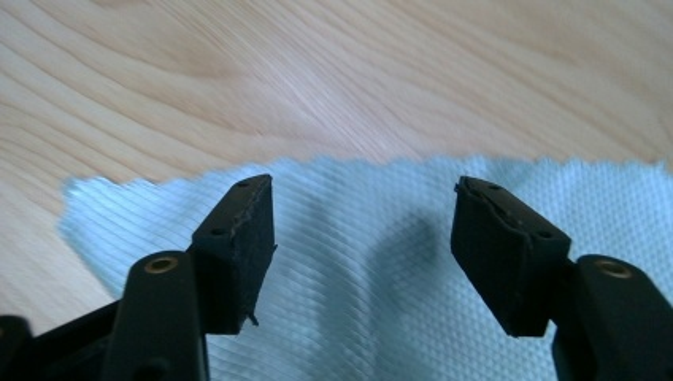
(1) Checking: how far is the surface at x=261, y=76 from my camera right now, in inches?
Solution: 5 in
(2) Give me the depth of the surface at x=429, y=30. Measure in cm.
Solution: 15 cm
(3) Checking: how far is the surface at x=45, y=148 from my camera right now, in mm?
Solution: 125 mm
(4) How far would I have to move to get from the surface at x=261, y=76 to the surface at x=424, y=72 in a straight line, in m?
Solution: 0.07 m
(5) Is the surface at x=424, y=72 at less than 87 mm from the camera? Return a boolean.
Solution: false
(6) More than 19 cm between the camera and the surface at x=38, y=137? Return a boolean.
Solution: false
